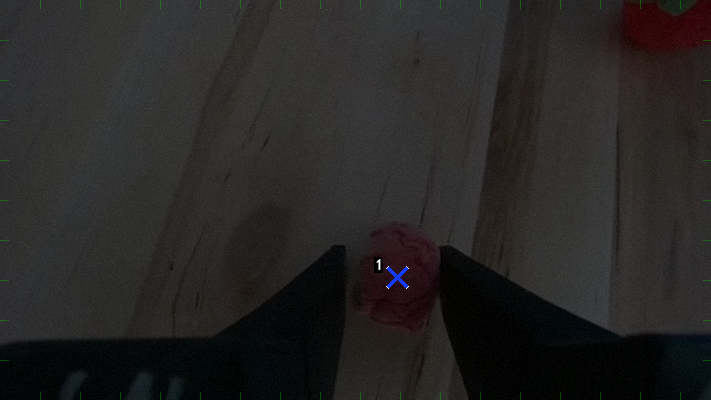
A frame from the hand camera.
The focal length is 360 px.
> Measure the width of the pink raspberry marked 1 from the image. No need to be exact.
20 mm
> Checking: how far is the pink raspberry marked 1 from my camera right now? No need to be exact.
88 mm
